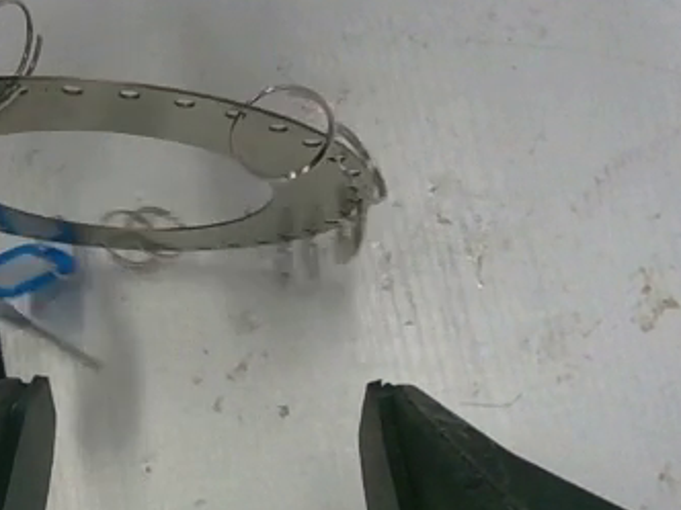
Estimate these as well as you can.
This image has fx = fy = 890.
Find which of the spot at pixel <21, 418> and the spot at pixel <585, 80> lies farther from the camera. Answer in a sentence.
Of the spot at pixel <21, 418> and the spot at pixel <585, 80>, the one sitting further away is the spot at pixel <585, 80>.
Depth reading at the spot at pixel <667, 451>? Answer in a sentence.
In camera coordinates, the spot at pixel <667, 451> has a depth of 29.8 centimetres.
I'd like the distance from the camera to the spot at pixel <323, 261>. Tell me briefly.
The spot at pixel <323, 261> sits 31.4 centimetres from the camera.
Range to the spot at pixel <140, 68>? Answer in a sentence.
In this image, the depth of the spot at pixel <140, 68> is roughly 33.4 centimetres.
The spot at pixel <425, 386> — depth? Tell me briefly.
The depth of the spot at pixel <425, 386> is 30.3 centimetres.
